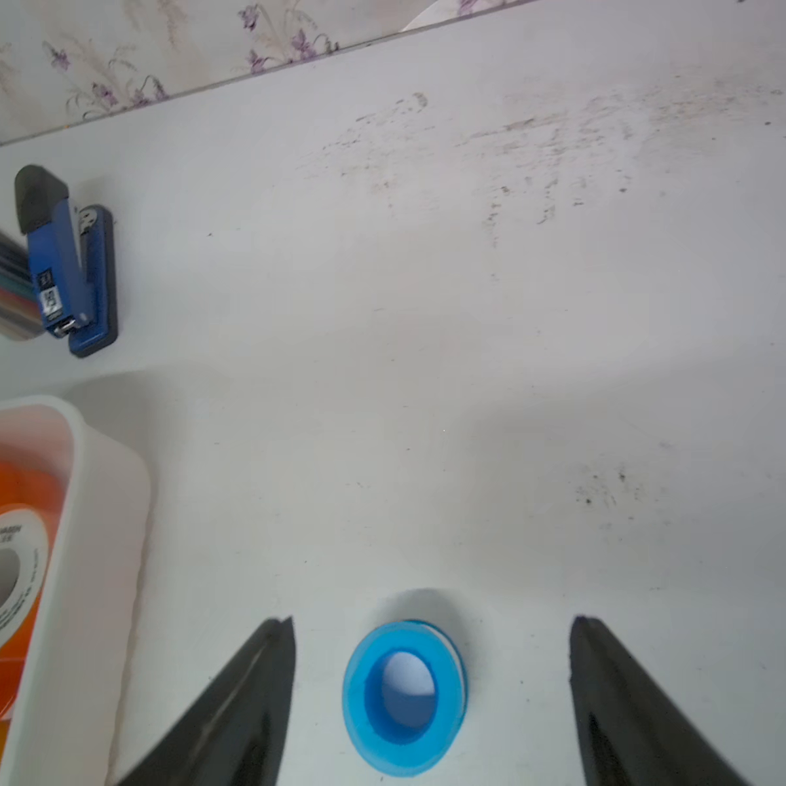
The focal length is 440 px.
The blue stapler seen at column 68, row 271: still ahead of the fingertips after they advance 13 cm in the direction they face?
yes
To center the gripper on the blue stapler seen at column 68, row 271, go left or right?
left
